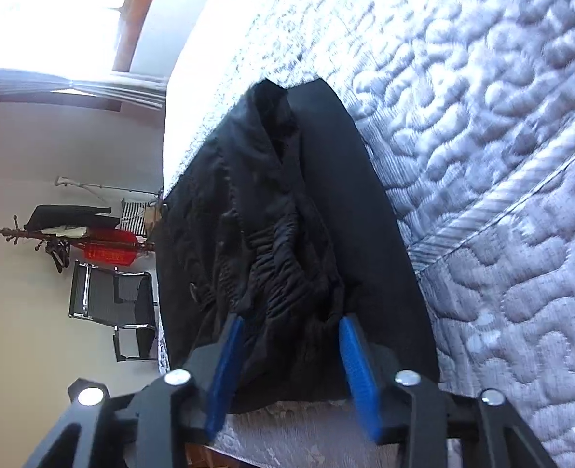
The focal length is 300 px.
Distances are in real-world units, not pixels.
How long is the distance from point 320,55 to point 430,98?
15.3 centimetres

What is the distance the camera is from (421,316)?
0.481ft

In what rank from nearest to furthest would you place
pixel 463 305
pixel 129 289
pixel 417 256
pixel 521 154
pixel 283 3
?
1. pixel 521 154
2. pixel 463 305
3. pixel 417 256
4. pixel 283 3
5. pixel 129 289

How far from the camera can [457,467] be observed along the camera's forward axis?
0.113 m

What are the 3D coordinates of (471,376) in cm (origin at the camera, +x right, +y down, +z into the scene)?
(10.4, 7.9, 13.0)

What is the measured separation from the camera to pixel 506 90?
0.390ft

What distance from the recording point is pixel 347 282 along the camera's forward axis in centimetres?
16.5

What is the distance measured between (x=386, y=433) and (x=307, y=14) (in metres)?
0.411

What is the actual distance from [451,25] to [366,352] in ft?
0.658

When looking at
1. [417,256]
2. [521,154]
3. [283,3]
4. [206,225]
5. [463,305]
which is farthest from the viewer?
[283,3]

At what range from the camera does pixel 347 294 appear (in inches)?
6.42

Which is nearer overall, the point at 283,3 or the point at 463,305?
the point at 463,305

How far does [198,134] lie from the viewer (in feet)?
2.083

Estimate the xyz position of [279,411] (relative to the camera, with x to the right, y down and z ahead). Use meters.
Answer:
(-0.009, 0.190, 0.280)

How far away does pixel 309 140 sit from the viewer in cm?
19.2

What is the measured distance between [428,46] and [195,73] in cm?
84.4

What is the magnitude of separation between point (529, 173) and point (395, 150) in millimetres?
96

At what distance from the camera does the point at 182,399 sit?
7.1 cm

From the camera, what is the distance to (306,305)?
16.2 centimetres

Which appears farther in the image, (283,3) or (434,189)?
(283,3)

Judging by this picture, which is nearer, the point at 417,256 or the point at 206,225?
the point at 417,256

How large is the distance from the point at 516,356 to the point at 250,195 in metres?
0.183

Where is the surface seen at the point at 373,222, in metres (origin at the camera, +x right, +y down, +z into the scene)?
(0.049, -0.007, 0.167)
